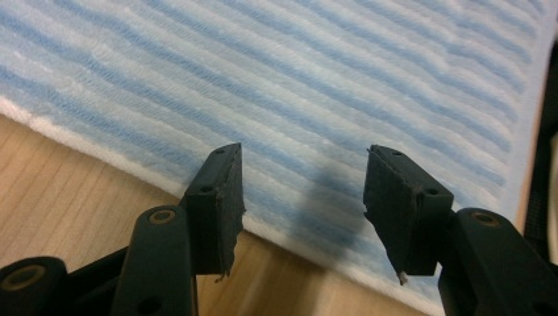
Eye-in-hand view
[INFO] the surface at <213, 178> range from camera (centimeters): 7.6
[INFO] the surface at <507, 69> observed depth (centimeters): 16.1
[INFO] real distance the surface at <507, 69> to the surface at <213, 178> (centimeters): 17.8
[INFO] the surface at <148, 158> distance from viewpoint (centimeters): 11.9
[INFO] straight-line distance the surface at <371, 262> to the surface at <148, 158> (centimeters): 10.5
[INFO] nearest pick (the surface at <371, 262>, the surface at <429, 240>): surface at <429, 240>
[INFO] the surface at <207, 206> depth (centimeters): 6.9
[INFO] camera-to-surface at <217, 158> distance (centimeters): 8.8
